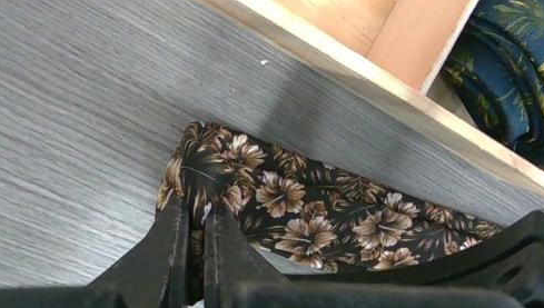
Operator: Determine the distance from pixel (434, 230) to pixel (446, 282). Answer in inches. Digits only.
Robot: 4.6
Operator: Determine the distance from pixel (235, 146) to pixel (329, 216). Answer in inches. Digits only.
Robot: 2.4
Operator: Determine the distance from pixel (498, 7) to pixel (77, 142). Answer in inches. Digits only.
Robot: 6.9
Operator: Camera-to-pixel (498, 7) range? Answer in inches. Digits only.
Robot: 7.7
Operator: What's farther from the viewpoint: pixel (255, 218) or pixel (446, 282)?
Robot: pixel (255, 218)
